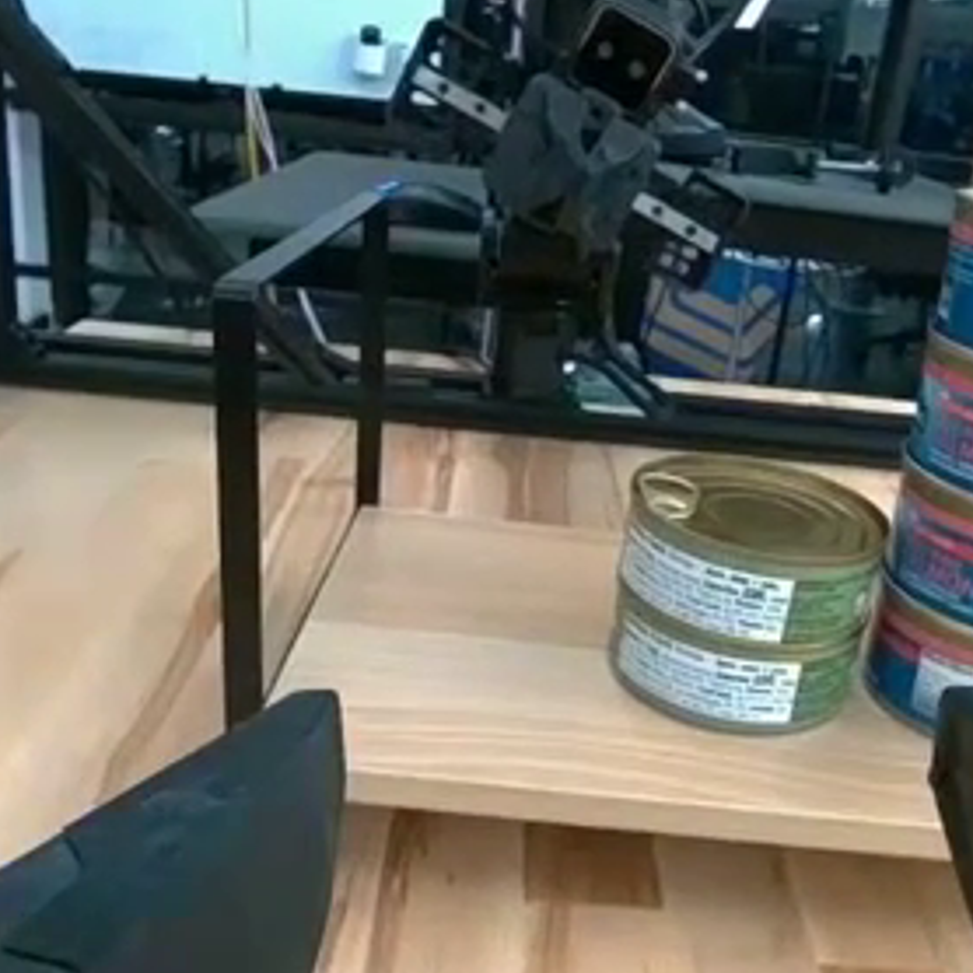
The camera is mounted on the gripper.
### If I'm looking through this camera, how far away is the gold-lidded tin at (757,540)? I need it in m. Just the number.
0.349

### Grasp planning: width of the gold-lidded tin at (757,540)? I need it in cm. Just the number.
7.8

